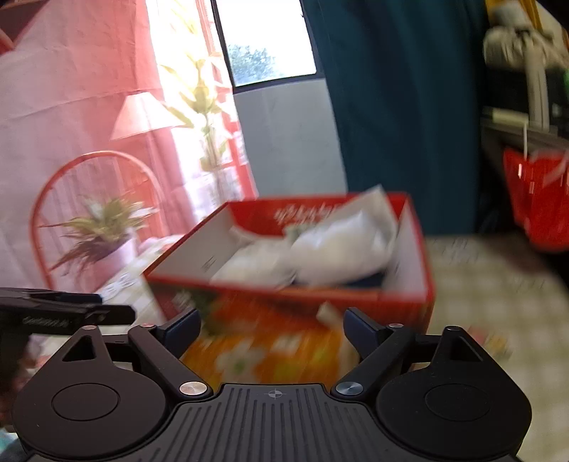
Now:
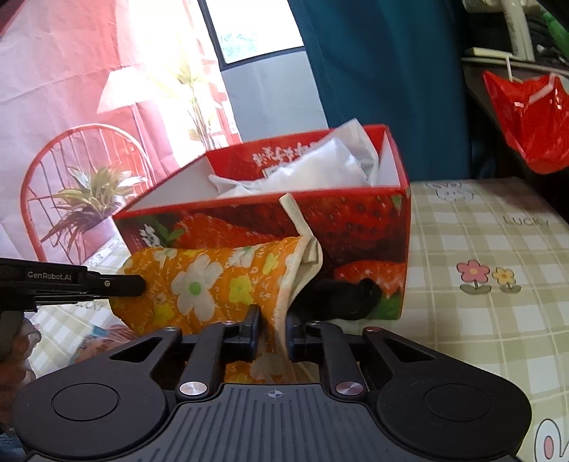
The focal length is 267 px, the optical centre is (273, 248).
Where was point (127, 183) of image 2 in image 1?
[139, 215]
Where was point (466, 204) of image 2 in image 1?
[470, 268]
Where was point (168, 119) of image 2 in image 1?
[181, 149]
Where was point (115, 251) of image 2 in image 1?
[128, 287]
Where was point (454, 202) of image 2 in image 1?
[459, 265]
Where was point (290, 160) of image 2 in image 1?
[312, 220]
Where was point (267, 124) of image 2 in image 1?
[273, 152]
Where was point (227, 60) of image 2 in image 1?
[236, 84]
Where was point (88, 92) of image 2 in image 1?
[103, 116]
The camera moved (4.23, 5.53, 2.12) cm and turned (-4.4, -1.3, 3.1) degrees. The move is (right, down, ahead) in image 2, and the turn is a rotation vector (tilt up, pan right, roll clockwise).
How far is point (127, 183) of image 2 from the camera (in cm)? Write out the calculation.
Match in image 1: (139, 215)
Lens distortion: too large to triangulate
Depth by eye ~ 63.6 cm
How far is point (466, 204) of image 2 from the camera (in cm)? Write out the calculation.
Match in image 1: (470, 268)
Lens distortion: too large to triangulate
Depth by eye ~ 33.7 cm
